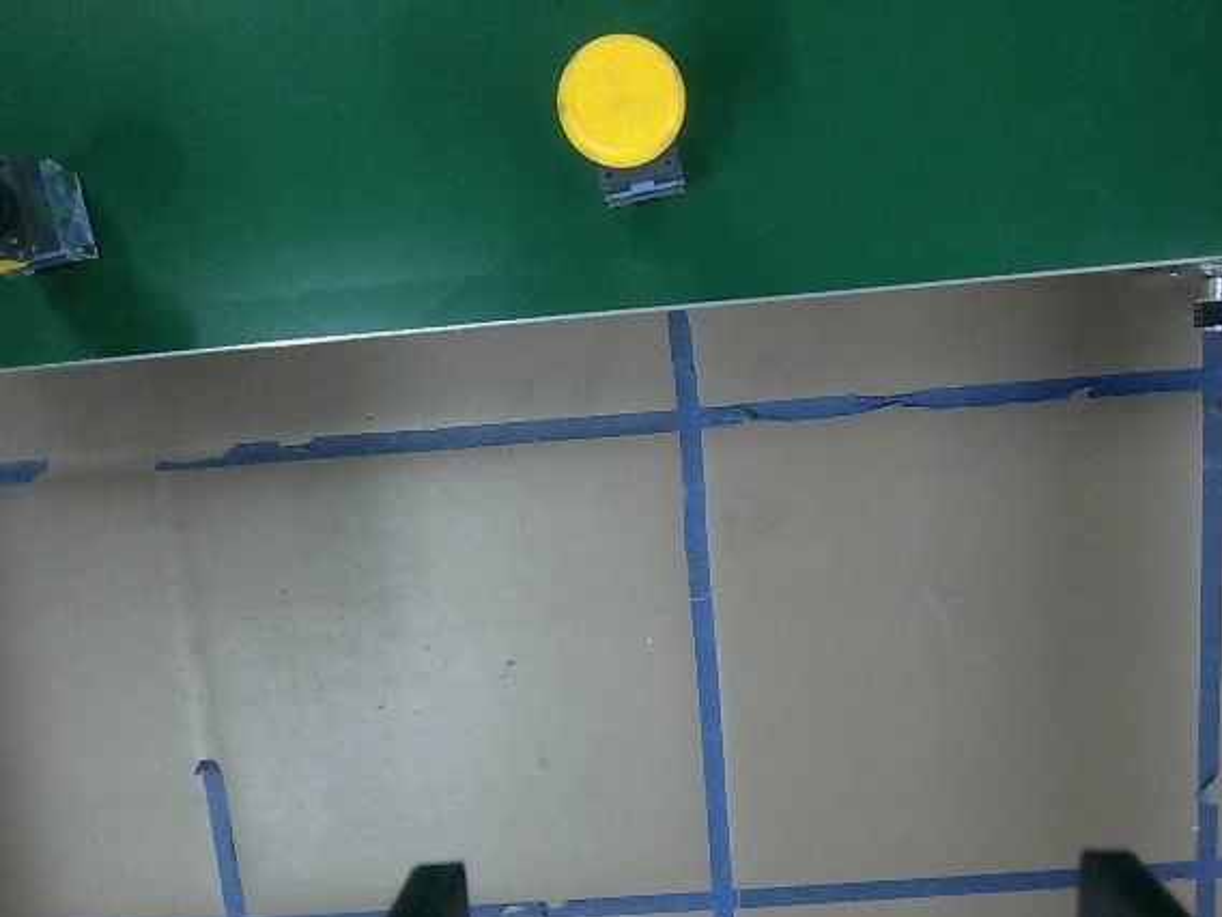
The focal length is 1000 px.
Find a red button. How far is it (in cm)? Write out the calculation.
Position in the image: (39, 216)
Endpoints: (49, 160), (49, 267)
Size in the image = 267 − 160 = 107 px
Real size ≈ 4.0 cm
Depth = focal length × real size ÷ size in the image = 1000 × 4.0 ÷ 107 = 37.4 cm
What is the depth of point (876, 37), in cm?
36.6
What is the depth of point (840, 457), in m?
0.46
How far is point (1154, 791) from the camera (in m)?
0.48
